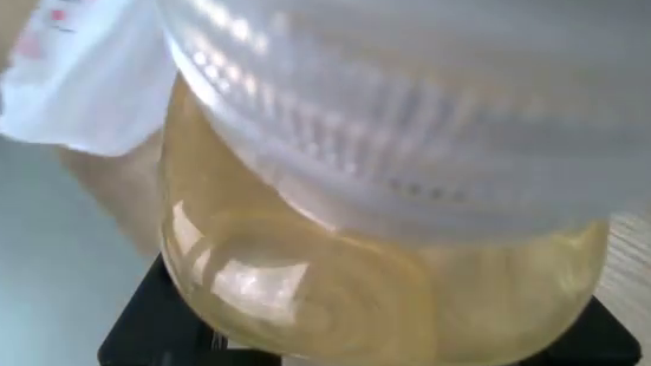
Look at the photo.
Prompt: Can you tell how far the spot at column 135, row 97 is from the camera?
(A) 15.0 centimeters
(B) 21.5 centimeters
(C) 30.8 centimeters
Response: (C)

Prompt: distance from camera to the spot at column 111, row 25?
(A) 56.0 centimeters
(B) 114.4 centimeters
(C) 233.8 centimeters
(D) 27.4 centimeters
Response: (D)

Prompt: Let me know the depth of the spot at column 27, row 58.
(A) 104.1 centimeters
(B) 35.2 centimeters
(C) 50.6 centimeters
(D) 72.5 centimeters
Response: (B)

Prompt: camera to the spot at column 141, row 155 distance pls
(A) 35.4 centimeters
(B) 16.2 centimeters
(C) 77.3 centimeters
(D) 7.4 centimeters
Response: (A)

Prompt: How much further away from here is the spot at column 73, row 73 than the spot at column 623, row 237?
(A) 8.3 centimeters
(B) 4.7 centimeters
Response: (B)

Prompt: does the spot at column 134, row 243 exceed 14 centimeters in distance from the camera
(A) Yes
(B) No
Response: (A)

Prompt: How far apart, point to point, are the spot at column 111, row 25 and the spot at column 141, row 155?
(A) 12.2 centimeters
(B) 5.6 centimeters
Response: (A)

